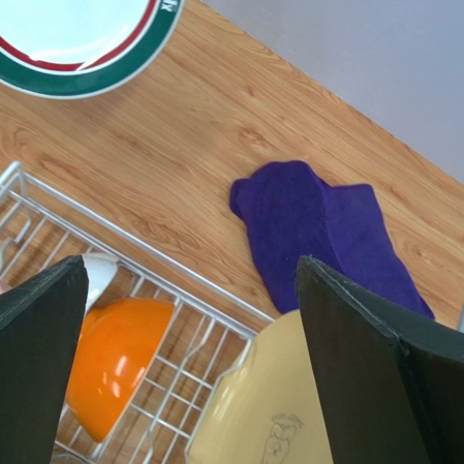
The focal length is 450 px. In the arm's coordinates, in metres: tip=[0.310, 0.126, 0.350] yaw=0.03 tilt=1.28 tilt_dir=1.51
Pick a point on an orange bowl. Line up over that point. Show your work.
Orange bowl: pixel (124, 327)
Spot straight below the gripper: (120, 334)
Error right in the image ~ 0.003 m
Error up in the image ~ 0.005 m
Image right, in the arm's axes = (cos(yaw), sin(yaw)) = (cos(0.03), sin(0.03)) = (1.000, 0.030)
Image up, in the arm's axes = (-sin(yaw), cos(yaw)) = (-0.030, 1.000)
Move = error right * image right + error up * image up = 0.003 * (1.000, 0.030) + 0.005 * (-0.030, 1.000) = (0.003, 0.005) m
Target = tip + move = (0.310, 0.126) + (0.003, 0.005) = (0.313, 0.131) m
Distance to move = sqrt(0.003**2 + 0.005**2) = 0.006 m
Lined up already (within 0.02 m)? 0.006 < 0.02, so yes
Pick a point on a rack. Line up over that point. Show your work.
Rack: pixel (14, 225)
Spot straight below the gripper: (120, 334)
Error right in the image ~ -0.099 m
Error up in the image ~ 0.125 m
Image right, in the arm's axes = (cos(yaw), sin(yaw)) = (cos(0.03), sin(0.03)) = (1.000, 0.030)
Image up, in the arm's axes = (-sin(yaw), cos(yaw)) = (-0.030, 1.000)
Move = error right * image right + error up * image up = -0.099 * (1.000, 0.030) + 0.125 * (-0.030, 1.000) = (-0.103, 0.122) m
Target = tip + move = (0.310, 0.126) + (-0.103, 0.122) = (0.207, 0.248) m
Distance to move = sqrt((-0.103)**2 + 0.122**2) = 0.160 m
Lined up already (within 0.02 m)? 0.160 >= 0.02, so no
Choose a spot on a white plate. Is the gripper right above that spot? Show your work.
White plate: pixel (63, 29)
Spot straight below the gripper: (120, 334)
Error right in the image ~ -0.063 m
Error up in the image ~ 0.232 m
Image right, in the arm's axes = (cos(yaw), sin(yaw)) = (cos(0.03), sin(0.03)) = (1.000, 0.030)
Image up, in the arm's axes = (-sin(yaw), cos(yaw)) = (-0.030, 1.000)
Move = error right * image right + error up * image up = -0.063 * (1.000, 0.030) + 0.232 * (-0.030, 1.000) = (-0.070, 0.230) m
Target = tip + move = (0.310, 0.126) + (-0.070, 0.230) = (0.240, 0.356) m
Distance to move = sqrt((-0.070)**2 + 0.230**2) = 0.240 m
Lined up (within 0.02 m)? 0.240 >= 0.02, so no
